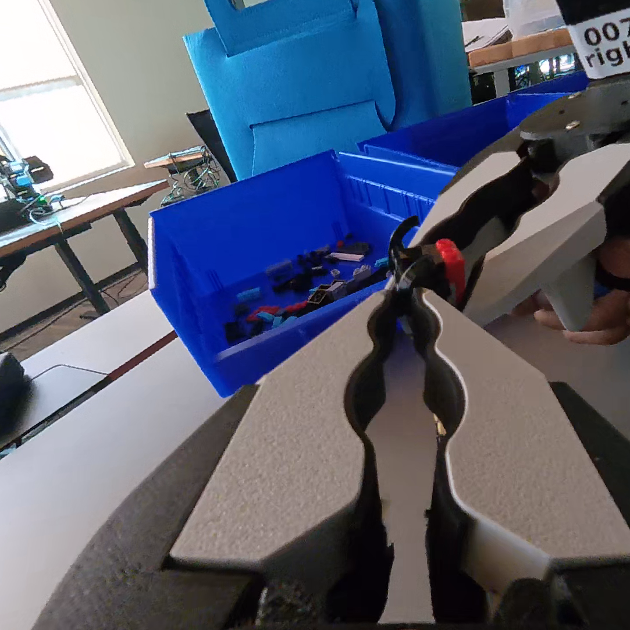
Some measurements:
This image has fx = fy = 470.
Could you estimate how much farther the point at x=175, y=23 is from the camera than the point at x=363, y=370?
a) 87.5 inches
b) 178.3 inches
b)
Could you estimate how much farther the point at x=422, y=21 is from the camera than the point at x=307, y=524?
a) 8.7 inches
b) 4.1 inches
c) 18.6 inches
c)
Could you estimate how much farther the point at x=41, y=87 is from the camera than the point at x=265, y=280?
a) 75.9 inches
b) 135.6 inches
b)
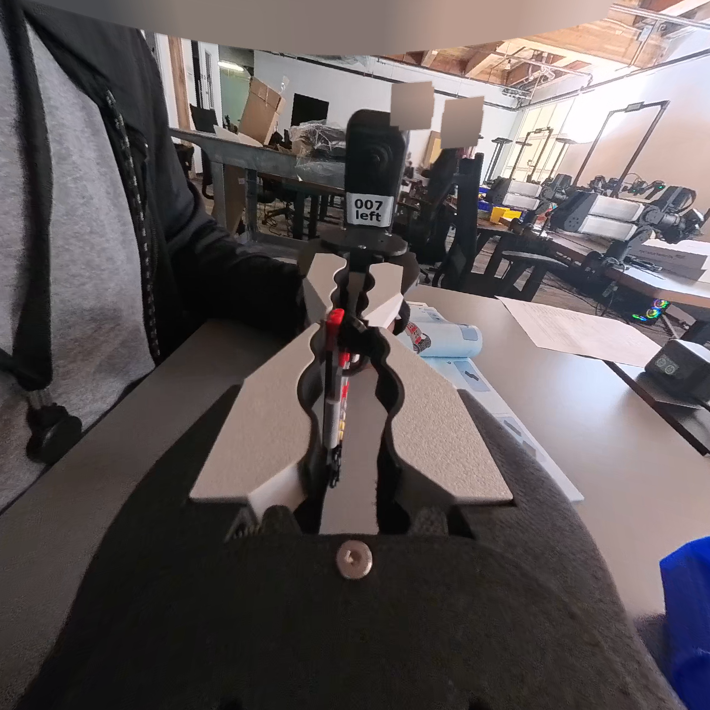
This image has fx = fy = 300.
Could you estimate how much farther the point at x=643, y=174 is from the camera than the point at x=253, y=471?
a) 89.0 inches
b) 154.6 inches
b)
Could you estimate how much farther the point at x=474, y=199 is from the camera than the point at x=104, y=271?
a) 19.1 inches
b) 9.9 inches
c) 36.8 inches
c)
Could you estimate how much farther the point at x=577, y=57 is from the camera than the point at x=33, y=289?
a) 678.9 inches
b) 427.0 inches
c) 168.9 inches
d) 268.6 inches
c)
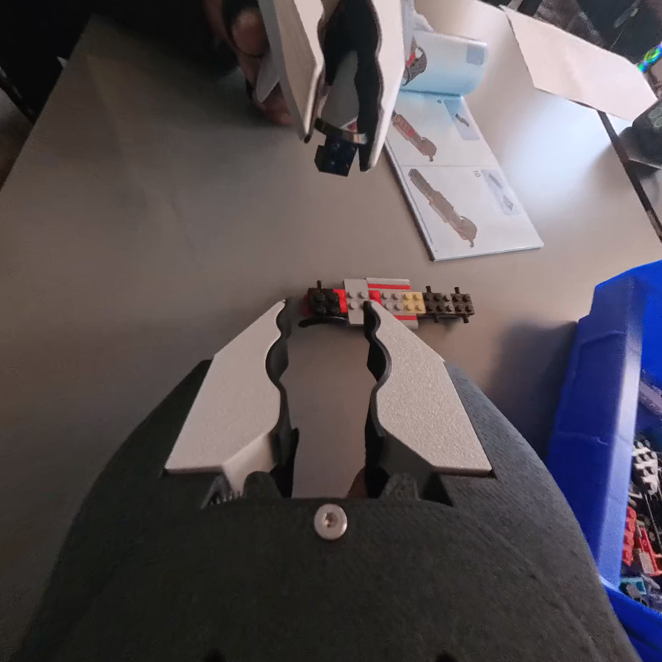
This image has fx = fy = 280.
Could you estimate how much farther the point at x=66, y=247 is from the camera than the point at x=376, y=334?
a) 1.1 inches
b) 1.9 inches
b)
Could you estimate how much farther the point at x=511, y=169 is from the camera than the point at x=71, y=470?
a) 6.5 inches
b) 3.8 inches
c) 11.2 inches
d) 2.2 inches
a)
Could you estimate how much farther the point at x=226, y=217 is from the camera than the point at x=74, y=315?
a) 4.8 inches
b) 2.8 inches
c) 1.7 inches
c)
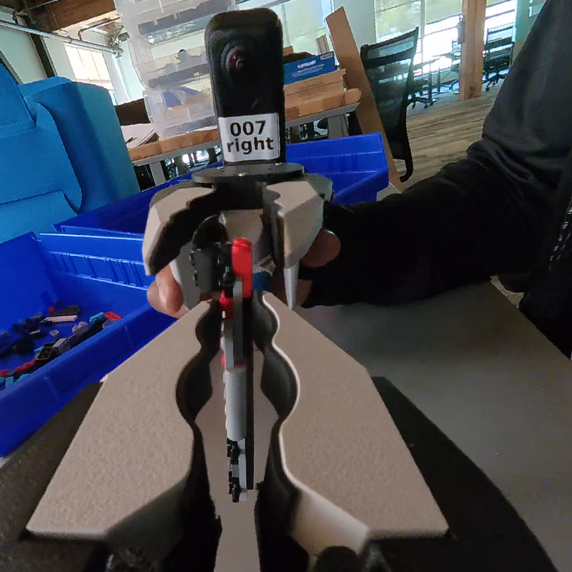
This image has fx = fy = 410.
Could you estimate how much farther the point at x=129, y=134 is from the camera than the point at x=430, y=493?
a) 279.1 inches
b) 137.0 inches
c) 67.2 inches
c)
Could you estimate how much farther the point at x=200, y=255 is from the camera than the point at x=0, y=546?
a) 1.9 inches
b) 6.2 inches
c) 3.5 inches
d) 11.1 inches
c)
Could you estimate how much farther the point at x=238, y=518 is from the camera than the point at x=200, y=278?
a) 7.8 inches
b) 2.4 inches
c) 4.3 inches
b)
